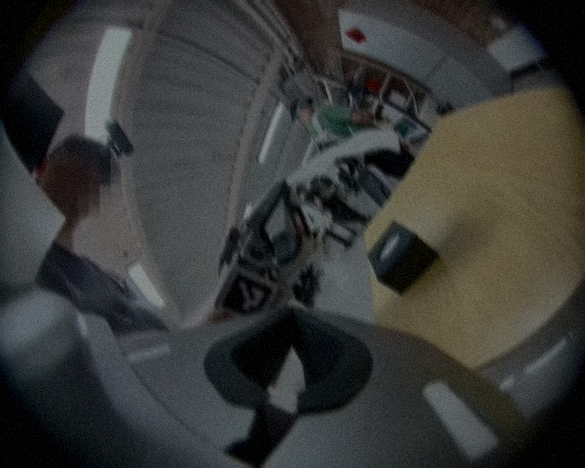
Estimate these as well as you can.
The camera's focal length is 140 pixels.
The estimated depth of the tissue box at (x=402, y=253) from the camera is 0.2 meters.
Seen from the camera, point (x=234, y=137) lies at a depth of 2.0 meters.
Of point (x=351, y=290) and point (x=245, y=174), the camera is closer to point (x=351, y=290).
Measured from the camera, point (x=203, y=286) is 3.5 meters away.
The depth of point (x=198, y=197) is 2.1 meters.
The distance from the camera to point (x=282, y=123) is 2.9 meters.
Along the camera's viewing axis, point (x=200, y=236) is 2.6 meters out.
